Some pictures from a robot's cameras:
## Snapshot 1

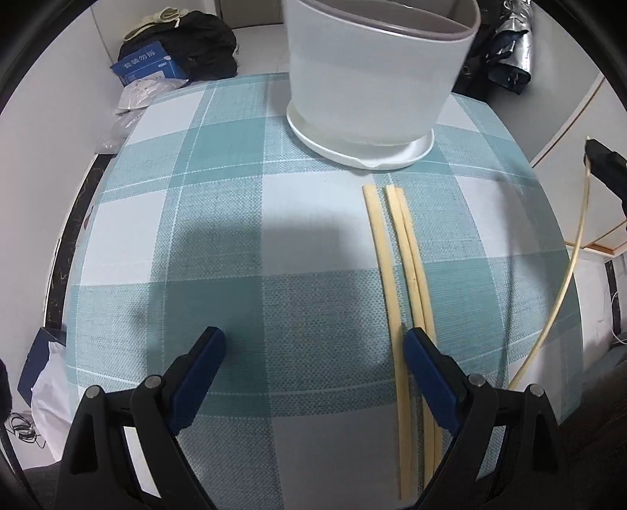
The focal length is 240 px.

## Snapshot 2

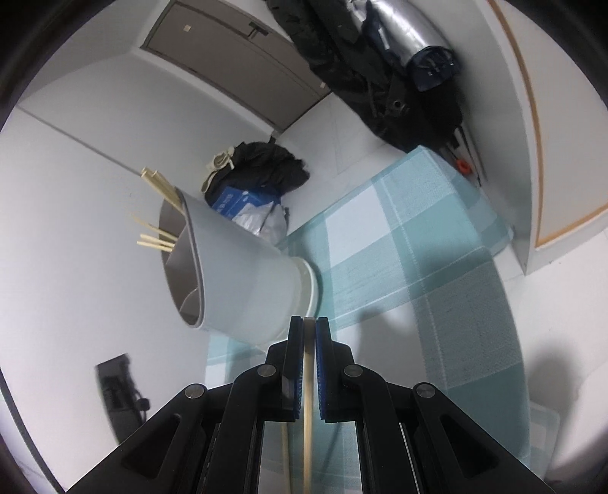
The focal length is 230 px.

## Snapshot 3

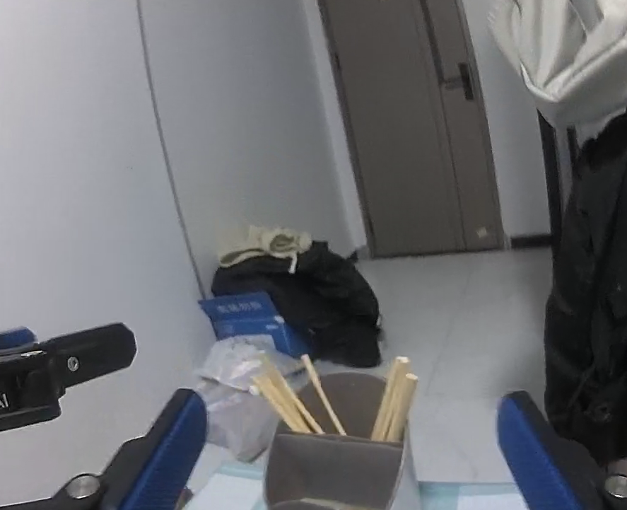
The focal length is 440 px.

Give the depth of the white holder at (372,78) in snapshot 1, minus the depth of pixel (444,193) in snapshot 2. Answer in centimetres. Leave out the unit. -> -8.0
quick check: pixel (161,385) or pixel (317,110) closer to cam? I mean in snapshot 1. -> pixel (161,385)
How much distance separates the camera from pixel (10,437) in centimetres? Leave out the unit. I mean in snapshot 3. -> 81.9
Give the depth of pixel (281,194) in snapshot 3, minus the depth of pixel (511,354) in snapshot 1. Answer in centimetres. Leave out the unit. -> 194.3
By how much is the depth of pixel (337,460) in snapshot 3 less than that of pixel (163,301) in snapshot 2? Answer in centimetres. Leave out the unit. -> 68.3
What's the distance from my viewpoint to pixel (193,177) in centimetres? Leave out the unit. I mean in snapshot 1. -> 15.7
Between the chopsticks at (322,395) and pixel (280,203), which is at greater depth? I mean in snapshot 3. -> pixel (280,203)
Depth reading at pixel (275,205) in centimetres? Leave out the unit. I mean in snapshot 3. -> 201.2
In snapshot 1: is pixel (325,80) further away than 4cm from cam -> yep
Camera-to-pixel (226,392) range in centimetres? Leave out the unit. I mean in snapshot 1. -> 11.2
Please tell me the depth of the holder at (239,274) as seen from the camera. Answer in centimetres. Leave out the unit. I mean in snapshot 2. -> 18.3
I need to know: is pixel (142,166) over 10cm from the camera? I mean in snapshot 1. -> yep
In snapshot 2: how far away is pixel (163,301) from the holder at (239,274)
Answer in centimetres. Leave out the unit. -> 104.6
